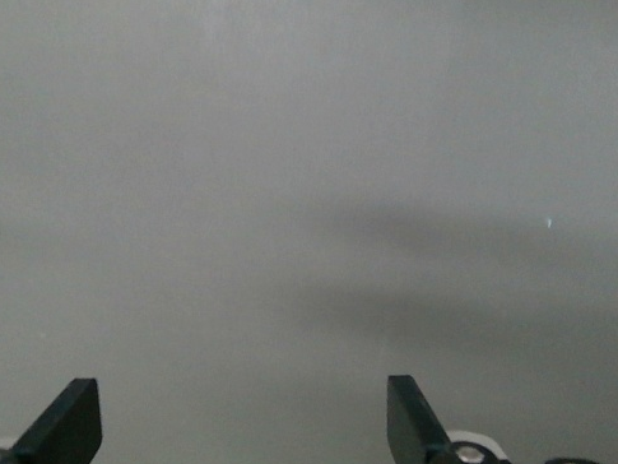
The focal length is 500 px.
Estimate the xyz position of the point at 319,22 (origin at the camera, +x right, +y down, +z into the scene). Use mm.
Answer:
(9, -187, 437)

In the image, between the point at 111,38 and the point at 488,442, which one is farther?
the point at 488,442

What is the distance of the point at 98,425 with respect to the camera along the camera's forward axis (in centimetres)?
15.1

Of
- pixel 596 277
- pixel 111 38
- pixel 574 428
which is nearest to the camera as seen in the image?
pixel 111 38

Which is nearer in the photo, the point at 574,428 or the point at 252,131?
the point at 252,131

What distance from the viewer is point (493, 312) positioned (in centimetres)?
50.2

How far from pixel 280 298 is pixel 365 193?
139 mm

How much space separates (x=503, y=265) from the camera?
1.602ft

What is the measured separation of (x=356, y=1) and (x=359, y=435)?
442 millimetres

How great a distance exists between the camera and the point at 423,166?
467mm

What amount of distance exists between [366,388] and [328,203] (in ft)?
0.675

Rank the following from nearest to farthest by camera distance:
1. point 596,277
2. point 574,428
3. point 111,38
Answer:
point 111,38
point 596,277
point 574,428

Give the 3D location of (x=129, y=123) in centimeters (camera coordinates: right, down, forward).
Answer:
(-17.7, -10.7, 47.2)

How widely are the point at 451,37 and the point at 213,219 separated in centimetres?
27.8

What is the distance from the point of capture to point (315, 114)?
1.507 ft

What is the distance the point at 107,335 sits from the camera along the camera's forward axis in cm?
53.8

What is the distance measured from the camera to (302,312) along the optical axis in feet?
1.691

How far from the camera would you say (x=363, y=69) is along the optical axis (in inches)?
17.56

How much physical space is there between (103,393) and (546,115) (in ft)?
1.789

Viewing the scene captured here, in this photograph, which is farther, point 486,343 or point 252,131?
point 486,343

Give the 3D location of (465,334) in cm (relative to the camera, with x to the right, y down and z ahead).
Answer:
(15.7, 10.3, 51.0)

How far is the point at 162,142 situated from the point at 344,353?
0.286 metres

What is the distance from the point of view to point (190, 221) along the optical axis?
496 millimetres
